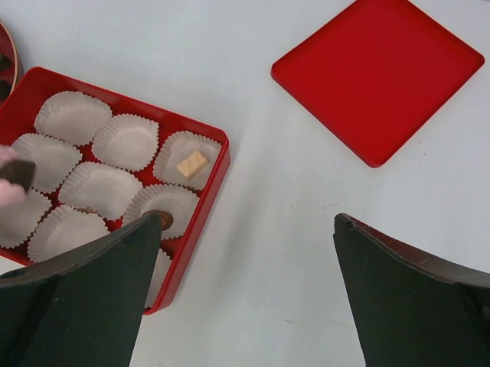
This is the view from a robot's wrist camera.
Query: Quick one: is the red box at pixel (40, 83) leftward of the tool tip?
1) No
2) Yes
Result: 2) Yes
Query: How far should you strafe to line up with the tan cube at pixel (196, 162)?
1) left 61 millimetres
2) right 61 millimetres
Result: 1) left 61 millimetres
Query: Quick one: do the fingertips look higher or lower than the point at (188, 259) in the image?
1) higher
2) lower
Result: 1) higher
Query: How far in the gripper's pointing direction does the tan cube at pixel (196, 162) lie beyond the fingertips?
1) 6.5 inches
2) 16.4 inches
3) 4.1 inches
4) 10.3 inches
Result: 1) 6.5 inches
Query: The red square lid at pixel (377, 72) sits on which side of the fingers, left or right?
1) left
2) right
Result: 2) right
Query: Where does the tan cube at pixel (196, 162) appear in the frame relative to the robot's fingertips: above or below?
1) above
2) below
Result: 1) above
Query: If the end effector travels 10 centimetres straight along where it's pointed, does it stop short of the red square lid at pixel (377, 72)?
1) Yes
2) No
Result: 1) Yes
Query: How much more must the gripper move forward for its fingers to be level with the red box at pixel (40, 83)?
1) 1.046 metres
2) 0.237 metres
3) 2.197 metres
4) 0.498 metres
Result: 2) 0.237 metres
